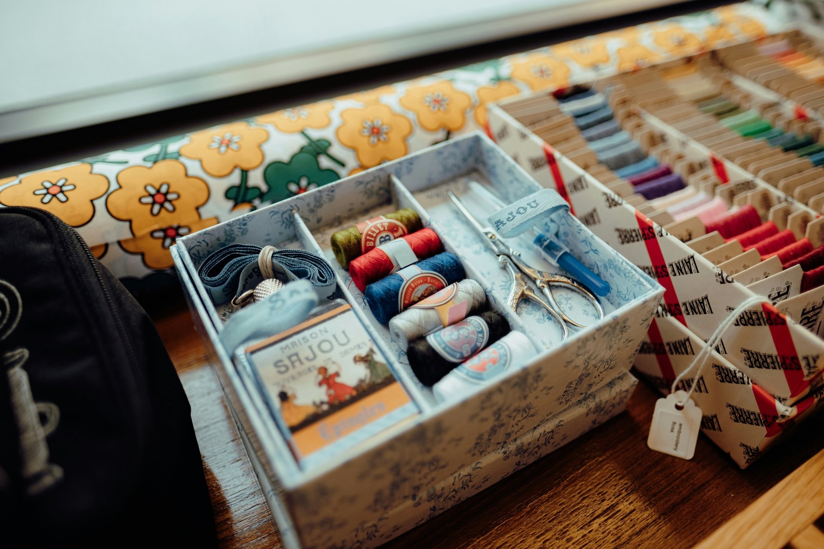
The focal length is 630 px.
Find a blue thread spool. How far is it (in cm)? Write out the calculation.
Pixel: (415, 285)
Edges: (369, 306), (460, 261)
Apparent size = √((460 - 369)² + (306 - 261)²) = 102 px
Actual size ≈ 4.7 cm
Depth = focal length × actual size / apparent size = 630 × 4.7 / 102 = 29.0 cm
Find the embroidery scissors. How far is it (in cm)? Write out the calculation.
Pixel: (529, 273)
Edges: (446, 193), (585, 326)
Apparent size = √((585 - 446)² + (326 - 193)²) = 192 px
Actual size ≈ 9.4 cm
Depth = focal length × actual size / apparent size = 630 × 9.4 / 192 = 30.8 cm
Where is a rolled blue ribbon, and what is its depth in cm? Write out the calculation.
Pixel: (247, 272)
Edges: (198, 272), (333, 272)
Apparent size = 333 - 198 = 135 px
Actual size ≈ 6.2 cm
Depth = focal length × actual size / apparent size = 630 × 6.2 / 135 = 28.9 cm
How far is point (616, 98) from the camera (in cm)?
41.3
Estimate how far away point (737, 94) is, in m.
0.434
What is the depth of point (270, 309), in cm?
24.5
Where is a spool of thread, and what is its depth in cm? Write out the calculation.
Pixel: (485, 366)
Edges: (435, 395), (529, 341)
Apparent size = √((529 - 435)² + (395 - 341)²) = 108 px
Actual size ≈ 4.5 cm
Depth = focal length × actual size / apparent size = 630 × 4.5 / 108 = 26.2 cm
